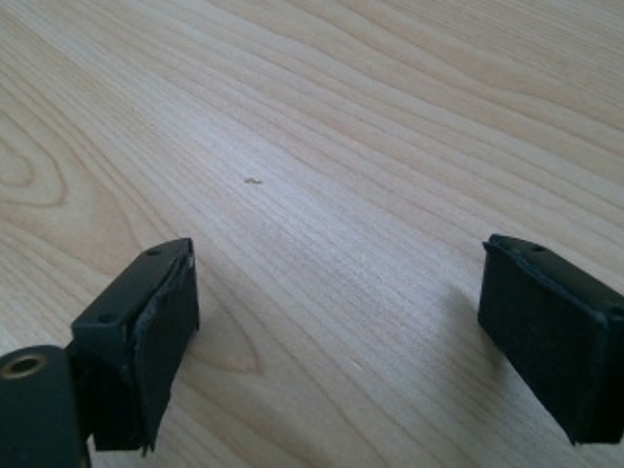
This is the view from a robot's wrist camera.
Of the two, pixel (125, 371) and pixel (472, 299), the farther is pixel (472, 299).
Between pixel (219, 449) and pixel (472, 299), the distance is 70 mm.
As the crow flies, pixel (316, 131) to pixel (26, 324) is 97 mm.
The z-distance from the camera to pixel (102, 242) is 115 mm.
Seen from the camera, pixel (219, 449) lies at a depth of 91 mm.
Measured from the camera, pixel (435, 322) is 106 mm away.
Between pixel (316, 131) and pixel (26, 324), the greater distance from the camera belongs to pixel (316, 131).
A straight line from pixel (435, 322) to pixel (125, 371) would be 73 mm long.
